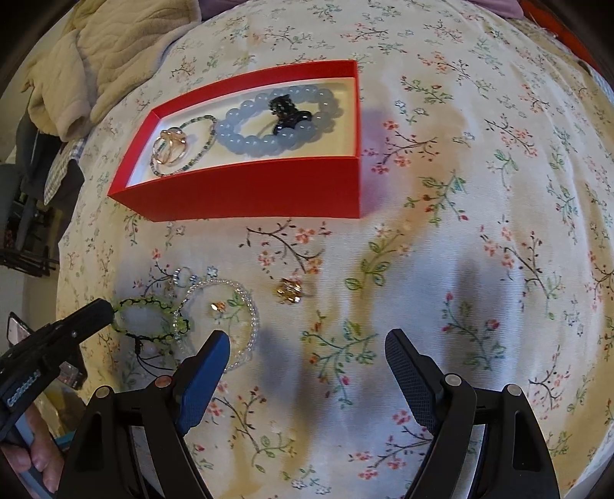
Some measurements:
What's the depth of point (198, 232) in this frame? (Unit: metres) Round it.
0.16 m.
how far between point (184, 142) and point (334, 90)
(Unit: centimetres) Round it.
11 cm.
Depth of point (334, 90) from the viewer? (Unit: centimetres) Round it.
12 cm.
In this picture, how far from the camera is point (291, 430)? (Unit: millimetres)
118 mm.
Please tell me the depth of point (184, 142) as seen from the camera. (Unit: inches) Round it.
5 in.
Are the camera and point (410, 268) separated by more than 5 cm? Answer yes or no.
Yes.
